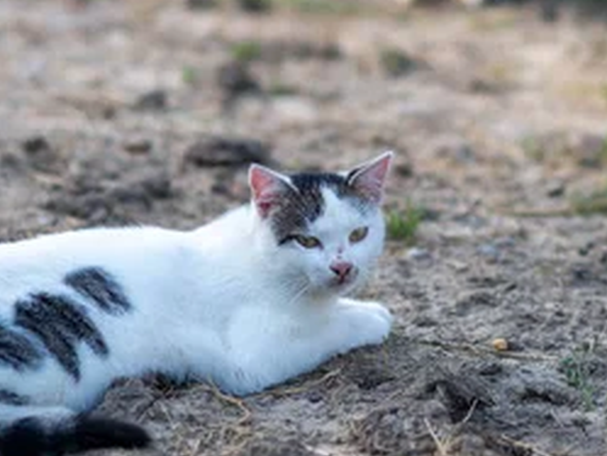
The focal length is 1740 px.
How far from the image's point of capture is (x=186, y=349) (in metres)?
4.21

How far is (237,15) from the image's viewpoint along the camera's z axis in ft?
23.9

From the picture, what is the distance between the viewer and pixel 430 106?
6346mm

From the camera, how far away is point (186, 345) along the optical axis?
4.21m

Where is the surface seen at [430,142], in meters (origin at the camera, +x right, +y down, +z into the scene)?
(0.44, -0.29, 5.99)

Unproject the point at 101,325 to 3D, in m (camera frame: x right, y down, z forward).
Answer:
(-0.46, 0.22, 4.07)

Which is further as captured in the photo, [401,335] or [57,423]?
[401,335]

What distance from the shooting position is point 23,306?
394 centimetres

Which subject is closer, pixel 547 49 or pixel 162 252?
pixel 162 252

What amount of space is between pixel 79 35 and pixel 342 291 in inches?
115

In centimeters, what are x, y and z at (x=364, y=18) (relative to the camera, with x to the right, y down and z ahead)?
(26, -89, 739)

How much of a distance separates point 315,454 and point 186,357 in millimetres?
509

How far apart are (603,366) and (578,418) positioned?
0.30 meters

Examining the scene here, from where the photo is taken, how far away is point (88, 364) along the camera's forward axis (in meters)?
4.02

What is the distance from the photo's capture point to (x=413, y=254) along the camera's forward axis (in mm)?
5083

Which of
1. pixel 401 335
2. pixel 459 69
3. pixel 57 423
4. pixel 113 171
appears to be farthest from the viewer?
pixel 459 69

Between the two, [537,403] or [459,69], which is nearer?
[537,403]

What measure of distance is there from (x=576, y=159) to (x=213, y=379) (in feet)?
6.82

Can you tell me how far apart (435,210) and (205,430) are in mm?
1634

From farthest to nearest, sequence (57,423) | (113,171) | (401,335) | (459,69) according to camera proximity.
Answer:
(459,69)
(113,171)
(401,335)
(57,423)

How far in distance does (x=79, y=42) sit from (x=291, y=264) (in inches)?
111

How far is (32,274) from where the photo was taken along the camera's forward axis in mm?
4023

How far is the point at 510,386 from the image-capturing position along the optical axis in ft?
13.9
